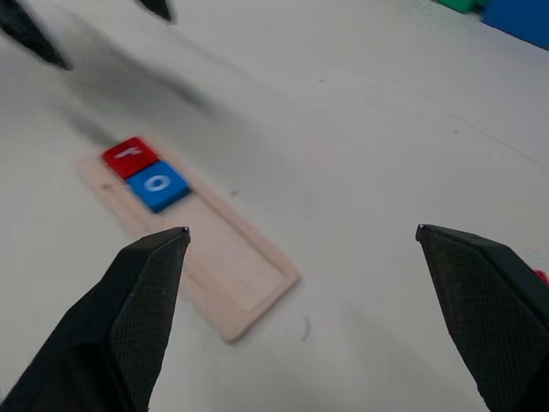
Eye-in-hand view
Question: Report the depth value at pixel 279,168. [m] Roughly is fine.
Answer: about 0.26 metres

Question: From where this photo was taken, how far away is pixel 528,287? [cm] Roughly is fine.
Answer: about 6 centimetres

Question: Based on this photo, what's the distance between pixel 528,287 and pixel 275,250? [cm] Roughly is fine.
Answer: about 17 centimetres

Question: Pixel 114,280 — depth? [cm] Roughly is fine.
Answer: about 7 centimetres

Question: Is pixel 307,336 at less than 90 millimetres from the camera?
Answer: no

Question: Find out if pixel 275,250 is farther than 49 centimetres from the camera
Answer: no

